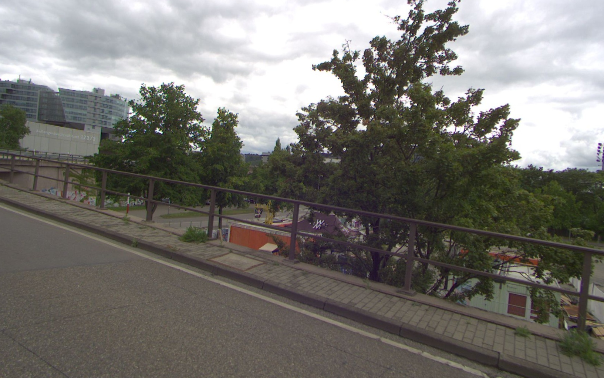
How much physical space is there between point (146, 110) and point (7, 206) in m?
20.0

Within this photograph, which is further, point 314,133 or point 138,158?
point 138,158

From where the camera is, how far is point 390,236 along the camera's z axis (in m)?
6.38

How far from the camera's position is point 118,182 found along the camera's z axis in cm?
2961

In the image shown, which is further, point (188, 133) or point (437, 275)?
point (188, 133)

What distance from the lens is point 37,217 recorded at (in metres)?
8.80

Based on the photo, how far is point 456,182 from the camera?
5559 millimetres

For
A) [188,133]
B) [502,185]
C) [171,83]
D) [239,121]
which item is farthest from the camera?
[239,121]

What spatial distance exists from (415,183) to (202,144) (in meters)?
30.1

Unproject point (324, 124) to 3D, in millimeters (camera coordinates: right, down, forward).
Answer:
(619, -1685, 9915)

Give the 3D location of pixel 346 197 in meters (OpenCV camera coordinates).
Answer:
(0.88, 0.17, 7.21)

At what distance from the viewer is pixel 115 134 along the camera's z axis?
32.5 m

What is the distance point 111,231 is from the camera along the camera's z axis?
24.4 feet

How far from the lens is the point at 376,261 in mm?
9533

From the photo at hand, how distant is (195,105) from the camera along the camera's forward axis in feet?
106

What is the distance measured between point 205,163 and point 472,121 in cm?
3459

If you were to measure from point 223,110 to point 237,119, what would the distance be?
5.77ft

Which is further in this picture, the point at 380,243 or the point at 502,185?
the point at 380,243

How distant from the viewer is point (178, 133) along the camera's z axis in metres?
30.7

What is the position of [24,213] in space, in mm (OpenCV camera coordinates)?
(-6833, 567, 9179)

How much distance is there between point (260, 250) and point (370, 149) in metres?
16.9

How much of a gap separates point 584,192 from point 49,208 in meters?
93.1

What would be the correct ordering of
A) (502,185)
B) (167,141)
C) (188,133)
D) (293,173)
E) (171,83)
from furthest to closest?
(188,133) > (171,83) > (167,141) > (293,173) > (502,185)
